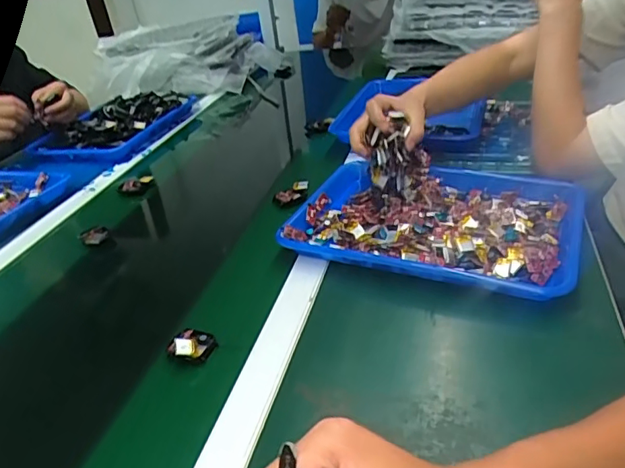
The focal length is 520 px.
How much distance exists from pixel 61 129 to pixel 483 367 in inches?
38.62

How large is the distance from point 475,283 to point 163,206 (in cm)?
225.8

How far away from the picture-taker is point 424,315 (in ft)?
1.789

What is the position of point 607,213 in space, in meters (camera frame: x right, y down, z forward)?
(0.501, -0.035, 0.891)

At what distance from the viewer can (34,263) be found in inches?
48.49

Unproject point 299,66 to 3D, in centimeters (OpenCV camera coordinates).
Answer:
(-5.4, -69.6, 217.1)

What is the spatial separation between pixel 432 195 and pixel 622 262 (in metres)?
0.349

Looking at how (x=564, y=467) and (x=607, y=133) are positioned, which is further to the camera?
(x=607, y=133)

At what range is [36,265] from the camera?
123.4 cm

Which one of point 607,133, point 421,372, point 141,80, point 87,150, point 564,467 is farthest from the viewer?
point 141,80

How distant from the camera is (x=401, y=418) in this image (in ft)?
1.388

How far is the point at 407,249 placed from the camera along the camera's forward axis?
579 mm

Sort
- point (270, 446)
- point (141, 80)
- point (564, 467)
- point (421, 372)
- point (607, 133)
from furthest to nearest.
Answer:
point (141, 80), point (607, 133), point (421, 372), point (270, 446), point (564, 467)

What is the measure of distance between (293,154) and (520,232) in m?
1.348

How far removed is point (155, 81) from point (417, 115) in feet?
2.709

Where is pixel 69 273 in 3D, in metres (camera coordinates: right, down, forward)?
(-0.594, 0.096, 1.282)

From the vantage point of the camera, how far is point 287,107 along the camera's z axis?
69.42 inches

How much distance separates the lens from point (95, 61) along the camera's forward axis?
4.420ft

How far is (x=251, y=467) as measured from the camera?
398mm

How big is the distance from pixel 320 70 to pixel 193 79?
796mm

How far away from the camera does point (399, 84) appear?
1.091 metres

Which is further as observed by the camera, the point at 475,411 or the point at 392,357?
the point at 392,357
